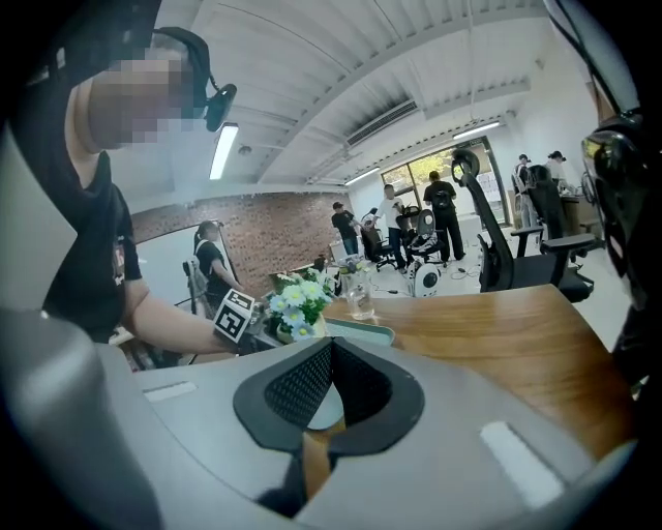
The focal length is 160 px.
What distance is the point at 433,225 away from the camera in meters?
2.183

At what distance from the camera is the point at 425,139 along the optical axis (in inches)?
133.70

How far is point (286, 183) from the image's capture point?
379.0 centimetres

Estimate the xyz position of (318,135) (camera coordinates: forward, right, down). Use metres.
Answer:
(2.470, -0.281, -2.364)

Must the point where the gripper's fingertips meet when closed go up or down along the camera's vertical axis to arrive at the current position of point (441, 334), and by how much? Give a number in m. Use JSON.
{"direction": "down", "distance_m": 0.096}

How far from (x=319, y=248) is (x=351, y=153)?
8.304ft

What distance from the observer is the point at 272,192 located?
348.5cm

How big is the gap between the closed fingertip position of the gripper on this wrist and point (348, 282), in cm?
30.0

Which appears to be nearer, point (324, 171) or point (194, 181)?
point (194, 181)

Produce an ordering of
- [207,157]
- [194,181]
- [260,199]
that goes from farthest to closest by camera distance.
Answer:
[260,199], [194,181], [207,157]

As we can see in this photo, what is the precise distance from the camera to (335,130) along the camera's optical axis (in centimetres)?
247.8

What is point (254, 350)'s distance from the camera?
0.263m

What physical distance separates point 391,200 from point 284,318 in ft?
9.263

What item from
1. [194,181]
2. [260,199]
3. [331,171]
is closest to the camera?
[194,181]

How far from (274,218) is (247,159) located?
1.407m

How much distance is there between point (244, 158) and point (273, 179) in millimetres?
1096

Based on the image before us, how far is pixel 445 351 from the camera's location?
218 mm

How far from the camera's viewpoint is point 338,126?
7.779ft

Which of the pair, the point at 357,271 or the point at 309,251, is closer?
the point at 357,271

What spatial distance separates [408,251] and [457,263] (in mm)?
923

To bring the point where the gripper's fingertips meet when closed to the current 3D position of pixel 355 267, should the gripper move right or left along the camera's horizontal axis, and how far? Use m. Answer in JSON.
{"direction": "right", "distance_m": 0.063}

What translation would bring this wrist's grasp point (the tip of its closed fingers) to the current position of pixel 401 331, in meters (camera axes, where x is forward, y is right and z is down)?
(0.209, 0.161, 0.106)

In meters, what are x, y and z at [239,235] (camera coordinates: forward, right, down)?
(2.845, -1.877, -0.507)

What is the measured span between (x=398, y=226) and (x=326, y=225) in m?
2.566

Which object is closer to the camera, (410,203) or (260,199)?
(260,199)

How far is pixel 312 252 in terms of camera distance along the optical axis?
419.8 cm

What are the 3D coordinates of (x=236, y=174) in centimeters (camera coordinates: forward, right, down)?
(282.1, -209.6, -187.3)
